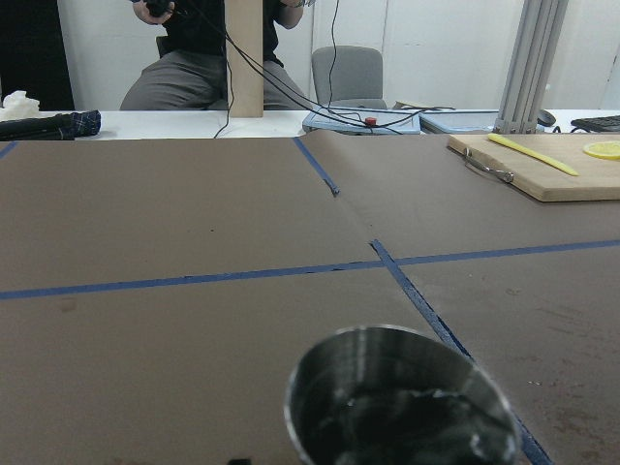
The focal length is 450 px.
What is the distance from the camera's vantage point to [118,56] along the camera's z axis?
2.248 meters

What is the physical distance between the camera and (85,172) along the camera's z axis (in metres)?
0.545

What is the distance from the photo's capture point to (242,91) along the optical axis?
1250 millimetres

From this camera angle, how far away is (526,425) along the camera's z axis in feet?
0.778

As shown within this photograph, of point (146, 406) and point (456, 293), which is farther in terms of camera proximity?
point (456, 293)

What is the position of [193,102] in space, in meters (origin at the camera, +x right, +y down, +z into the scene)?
(-0.383, -0.434, 1.471)

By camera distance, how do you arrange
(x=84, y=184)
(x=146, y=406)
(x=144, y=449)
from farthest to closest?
1. (x=84, y=184)
2. (x=146, y=406)
3. (x=144, y=449)

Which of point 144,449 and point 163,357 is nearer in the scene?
point 144,449

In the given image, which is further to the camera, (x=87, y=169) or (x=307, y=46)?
(x=307, y=46)

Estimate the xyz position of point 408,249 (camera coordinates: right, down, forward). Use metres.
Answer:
(0.088, 0.013, 0.407)

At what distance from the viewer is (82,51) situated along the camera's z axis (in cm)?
219.6

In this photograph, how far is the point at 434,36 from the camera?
2640 millimetres

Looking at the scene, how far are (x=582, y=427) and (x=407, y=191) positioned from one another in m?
0.337

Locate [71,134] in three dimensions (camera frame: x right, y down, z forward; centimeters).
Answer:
(-52.4, -22.1, 98.5)

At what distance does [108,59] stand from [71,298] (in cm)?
228.9

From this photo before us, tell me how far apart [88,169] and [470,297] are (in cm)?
46.7

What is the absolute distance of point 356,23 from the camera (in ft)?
8.173

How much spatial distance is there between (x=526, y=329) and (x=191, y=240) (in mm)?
278

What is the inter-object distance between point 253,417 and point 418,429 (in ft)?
0.278

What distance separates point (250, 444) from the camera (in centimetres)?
22.1

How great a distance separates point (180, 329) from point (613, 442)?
25.3 cm

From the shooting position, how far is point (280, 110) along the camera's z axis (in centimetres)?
137.4

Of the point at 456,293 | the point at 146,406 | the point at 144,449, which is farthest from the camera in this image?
the point at 456,293
